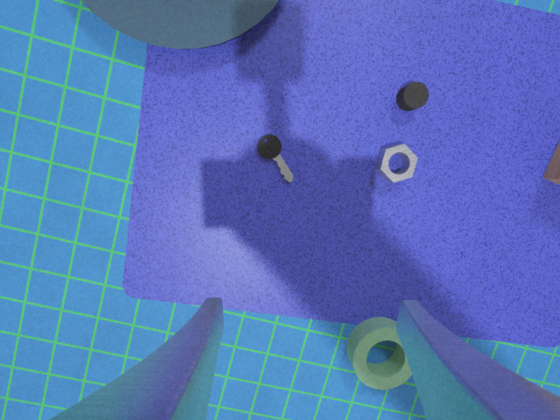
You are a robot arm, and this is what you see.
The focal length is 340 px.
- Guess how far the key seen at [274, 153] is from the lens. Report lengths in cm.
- 25.5 cm
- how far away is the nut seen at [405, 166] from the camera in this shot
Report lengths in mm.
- 260 mm
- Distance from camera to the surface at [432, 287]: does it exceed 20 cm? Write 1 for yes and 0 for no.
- 1
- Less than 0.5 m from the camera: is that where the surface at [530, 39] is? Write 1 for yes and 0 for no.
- 1
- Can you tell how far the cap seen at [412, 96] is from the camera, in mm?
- 246 mm
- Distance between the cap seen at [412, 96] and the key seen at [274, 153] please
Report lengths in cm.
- 10.9 cm
